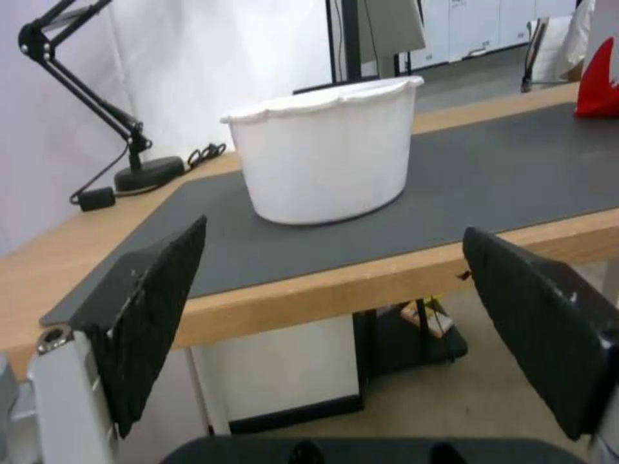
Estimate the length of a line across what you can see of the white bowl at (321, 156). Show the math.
Physical size ≈ 18.3 cm
Endpoints: (243, 172), (409, 139)
Size in the image = sqrt((409 - 243)^2 + (172 - 139)^2) = 169 px
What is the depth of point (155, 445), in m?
1.08
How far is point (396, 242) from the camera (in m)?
0.28
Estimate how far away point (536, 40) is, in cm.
207.6
